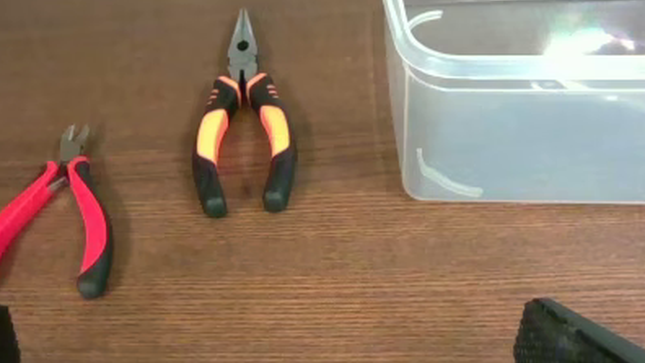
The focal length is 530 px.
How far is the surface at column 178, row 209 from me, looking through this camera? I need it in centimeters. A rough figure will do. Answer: ~27 cm
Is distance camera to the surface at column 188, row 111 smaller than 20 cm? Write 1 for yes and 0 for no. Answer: 0
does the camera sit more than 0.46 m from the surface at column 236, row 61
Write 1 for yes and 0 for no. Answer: 0
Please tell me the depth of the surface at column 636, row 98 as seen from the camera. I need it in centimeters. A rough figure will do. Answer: ~19 cm
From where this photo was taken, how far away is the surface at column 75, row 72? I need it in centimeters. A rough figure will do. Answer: ~33 cm
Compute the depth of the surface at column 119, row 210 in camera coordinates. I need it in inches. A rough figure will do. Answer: ~10 in
